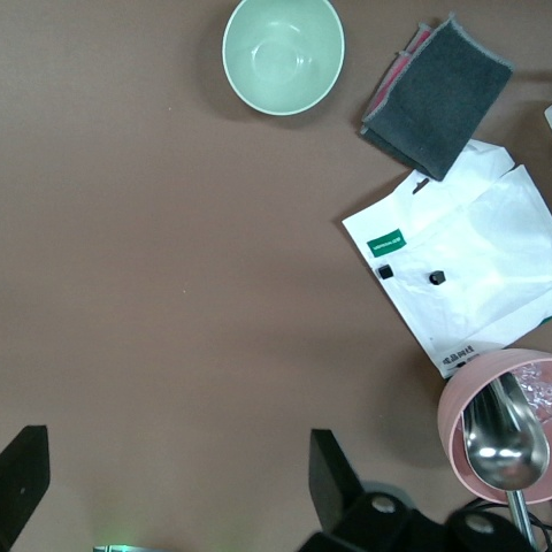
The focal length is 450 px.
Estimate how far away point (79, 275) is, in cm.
54.2
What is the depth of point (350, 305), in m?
0.561
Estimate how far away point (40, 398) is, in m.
0.586
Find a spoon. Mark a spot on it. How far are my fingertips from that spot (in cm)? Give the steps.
Where the fingertips would meet: pixel (182, 439), depth ≈ 16.4 cm
Spoon: pixel (506, 447), depth ≈ 53.9 cm
Forward = object depth - fingertip depth = 53.9 - 16.4 = 37.5 cm
Right of the fingertips ≈ 37.1 cm
Down from the fingertips ≈ 14.9 cm
Distance = sqrt(forward^2 + right^2 + down^2) = sqrt(37.5^2 + 37.1^2 + 14.9^2) = 54.8 cm
